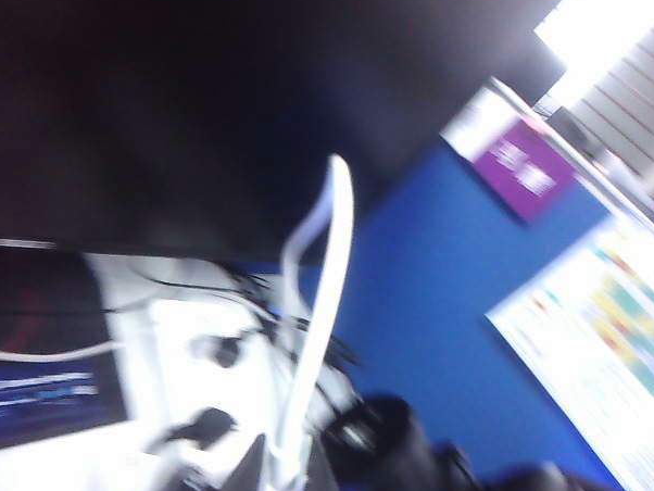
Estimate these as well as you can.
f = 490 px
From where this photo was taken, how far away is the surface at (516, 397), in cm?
61
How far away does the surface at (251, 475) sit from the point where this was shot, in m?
0.08
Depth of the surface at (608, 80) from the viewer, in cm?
179
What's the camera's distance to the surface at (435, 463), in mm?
239
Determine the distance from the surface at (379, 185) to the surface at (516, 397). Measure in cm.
34
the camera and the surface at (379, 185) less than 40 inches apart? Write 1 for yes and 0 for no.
1
